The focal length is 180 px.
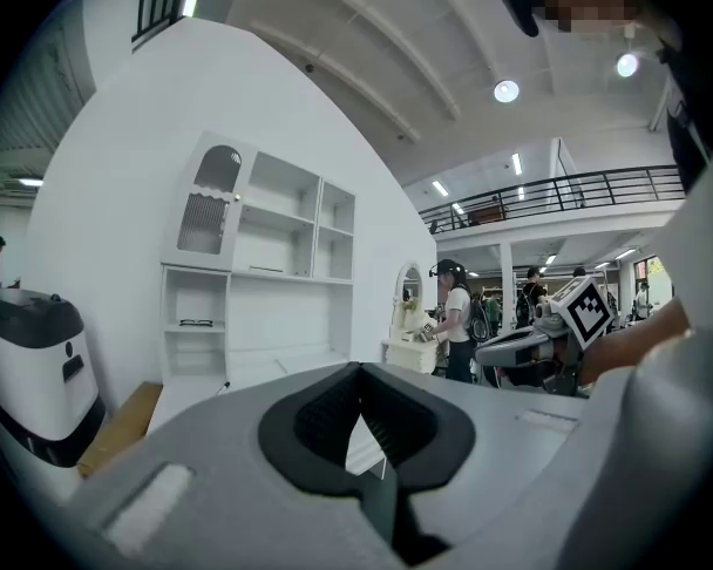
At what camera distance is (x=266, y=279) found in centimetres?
100.7

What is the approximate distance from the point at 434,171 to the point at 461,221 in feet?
5.096

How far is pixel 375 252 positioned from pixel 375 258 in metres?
0.057

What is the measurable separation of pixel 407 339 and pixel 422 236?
4.830 feet

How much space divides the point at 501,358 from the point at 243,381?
951 mm

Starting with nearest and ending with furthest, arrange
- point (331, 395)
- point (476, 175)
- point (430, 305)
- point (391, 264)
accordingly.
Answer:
1. point (331, 395)
2. point (391, 264)
3. point (430, 305)
4. point (476, 175)

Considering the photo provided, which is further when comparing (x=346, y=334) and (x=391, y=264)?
(x=391, y=264)

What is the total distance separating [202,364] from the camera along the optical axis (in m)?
0.727

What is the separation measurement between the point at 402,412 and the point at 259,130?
1.557 meters

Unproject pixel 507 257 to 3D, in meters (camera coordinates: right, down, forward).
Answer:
(3.271, -0.575, 3.147)

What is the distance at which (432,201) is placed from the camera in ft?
15.678

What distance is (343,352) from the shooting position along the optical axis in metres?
1.166

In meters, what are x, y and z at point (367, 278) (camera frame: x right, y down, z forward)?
(0.099, -0.057, 1.570)

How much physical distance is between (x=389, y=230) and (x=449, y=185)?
13.750 ft

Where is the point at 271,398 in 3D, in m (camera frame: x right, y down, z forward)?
(-0.034, 0.046, 0.061)

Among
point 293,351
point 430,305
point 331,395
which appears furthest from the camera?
point 430,305

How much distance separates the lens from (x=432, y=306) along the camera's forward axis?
2405 millimetres

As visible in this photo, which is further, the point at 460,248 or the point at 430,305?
the point at 460,248

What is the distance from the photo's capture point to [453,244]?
4.022 meters

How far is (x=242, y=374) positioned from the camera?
0.763 meters

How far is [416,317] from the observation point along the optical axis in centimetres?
187.8

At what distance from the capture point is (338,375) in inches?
3.38

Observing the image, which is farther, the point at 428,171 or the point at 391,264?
the point at 428,171
